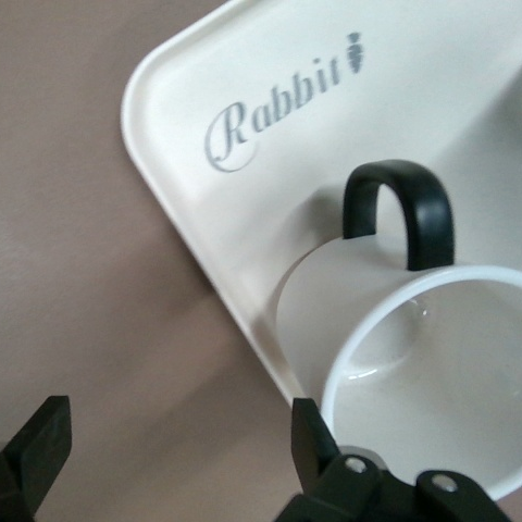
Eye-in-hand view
[request] how much to nudge the hand left or right for the cup near (422, 374)
(in cm) Reply in plain English.
[reply] Close to 11.9 cm right.
[request] How far off is the cup near (422, 374) from whoever took this picture? (in cm) Reply in plain English.
[reply] It's about 21.2 cm away.
[request] To aim straight at the cup near (422, 374), how far up or down in the gripper's own frame should the gripper travel? (in cm) Reply in plain English.
[reply] Shift 0.3 cm up to line up.
